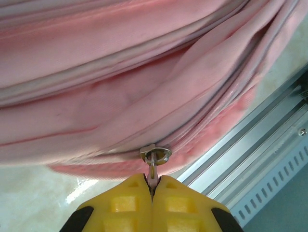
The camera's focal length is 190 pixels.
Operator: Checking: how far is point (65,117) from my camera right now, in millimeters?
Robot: 153 millimeters
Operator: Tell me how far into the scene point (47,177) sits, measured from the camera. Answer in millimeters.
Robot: 169 millimeters
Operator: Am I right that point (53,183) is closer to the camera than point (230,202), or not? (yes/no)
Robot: yes
